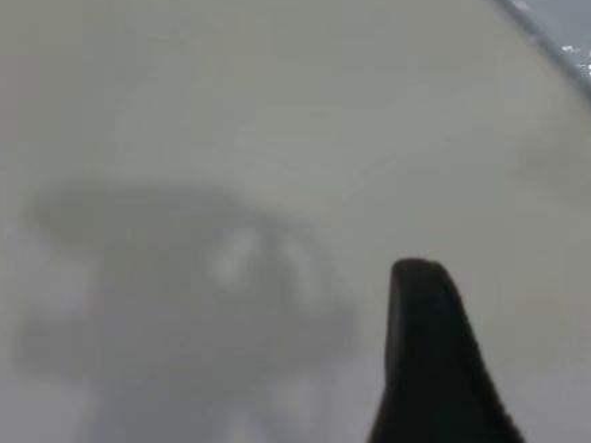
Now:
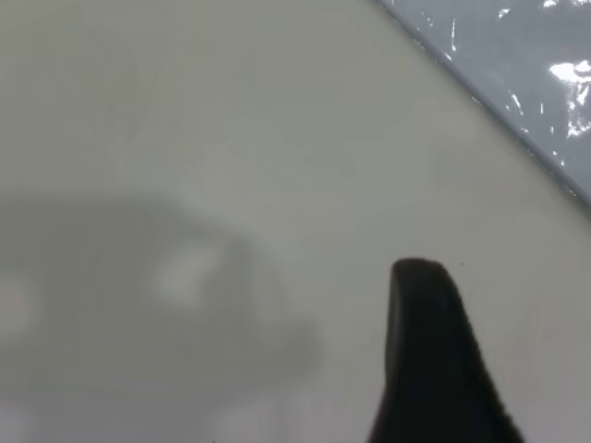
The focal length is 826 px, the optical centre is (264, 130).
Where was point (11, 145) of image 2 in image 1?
[99, 65]
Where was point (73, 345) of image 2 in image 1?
[150, 245]
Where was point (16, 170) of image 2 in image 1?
[103, 88]
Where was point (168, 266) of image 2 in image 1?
[236, 180]
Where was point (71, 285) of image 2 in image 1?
[149, 193]
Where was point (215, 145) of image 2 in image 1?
[282, 72]
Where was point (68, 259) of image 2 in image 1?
[147, 170]
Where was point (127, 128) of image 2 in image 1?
[203, 54]
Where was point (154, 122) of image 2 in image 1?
[227, 49]
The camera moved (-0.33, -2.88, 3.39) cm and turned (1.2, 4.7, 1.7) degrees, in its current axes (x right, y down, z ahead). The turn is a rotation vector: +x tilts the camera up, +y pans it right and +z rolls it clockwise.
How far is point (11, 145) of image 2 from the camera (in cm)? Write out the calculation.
In image 1: (99, 65)
Lens distortion: small
With the camera's turn undone = (99, 65) rotated by (-1.2, -4.7, -1.7) degrees = (26, 87)
Parallax in y = 87 - 145 = -58 px
Pixels from centre = 87 - 130 = -43 px
Depth = (focal length · move down - pixels from centre · move ahead) / parallax = (826 · (-2.88) - (-43) · 3.39) / (-58) = (-2378.88 - (-145.77)) / (-58) = -2233.11 / (-58) = 38.5 cm
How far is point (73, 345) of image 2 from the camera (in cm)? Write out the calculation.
In image 1: (150, 245)
Lens distortion: small
With the camera's turn undone = (150, 245) rotated by (-1.2, -4.7, -1.7) degrees = (83, 269)
Parallax in y = 269 - 345 = -76 px
Pixels from centre = 269 - 130 = 139 px
Depth = (focal length · move down - pixels from centre · move ahead) / parallax = (826 · (-2.88) - 139 · 3.39) / (-76) = (-2378.88 - 471.21) / (-76) = -2850.09 / (-76) = 37.5 cm
